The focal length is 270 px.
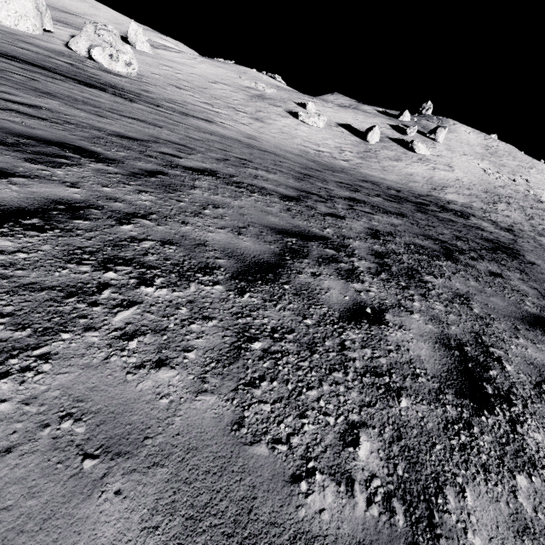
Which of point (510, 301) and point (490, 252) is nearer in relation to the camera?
point (510, 301)

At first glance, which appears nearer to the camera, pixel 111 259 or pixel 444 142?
pixel 111 259

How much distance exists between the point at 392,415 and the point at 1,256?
277 cm

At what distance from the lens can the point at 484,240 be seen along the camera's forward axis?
11.6 meters

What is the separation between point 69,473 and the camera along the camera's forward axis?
100cm

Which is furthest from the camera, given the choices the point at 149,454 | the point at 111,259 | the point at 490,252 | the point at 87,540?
the point at 490,252

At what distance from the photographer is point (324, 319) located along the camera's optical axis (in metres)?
2.46

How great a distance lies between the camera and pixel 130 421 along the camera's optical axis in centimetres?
121

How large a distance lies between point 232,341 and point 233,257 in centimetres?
124

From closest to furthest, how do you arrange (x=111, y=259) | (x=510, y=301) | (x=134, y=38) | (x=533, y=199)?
(x=111, y=259)
(x=510, y=301)
(x=134, y=38)
(x=533, y=199)

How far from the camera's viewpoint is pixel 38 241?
207cm

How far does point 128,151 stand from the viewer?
539cm

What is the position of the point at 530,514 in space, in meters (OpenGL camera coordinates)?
(1.39, -1.30, -1.47)

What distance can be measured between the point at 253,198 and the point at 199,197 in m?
1.33

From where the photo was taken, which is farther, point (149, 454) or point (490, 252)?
point (490, 252)

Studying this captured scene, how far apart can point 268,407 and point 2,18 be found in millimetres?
35368

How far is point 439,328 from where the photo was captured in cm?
307

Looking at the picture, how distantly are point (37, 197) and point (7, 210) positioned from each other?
0.40 m

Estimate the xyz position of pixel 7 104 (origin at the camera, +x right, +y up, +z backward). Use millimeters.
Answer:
(-5293, 3356, -5438)

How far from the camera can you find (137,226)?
109 inches

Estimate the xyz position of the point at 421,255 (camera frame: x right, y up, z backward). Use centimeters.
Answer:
(320, 38, -586)

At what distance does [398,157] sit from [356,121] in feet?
41.3

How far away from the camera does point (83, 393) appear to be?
125 cm
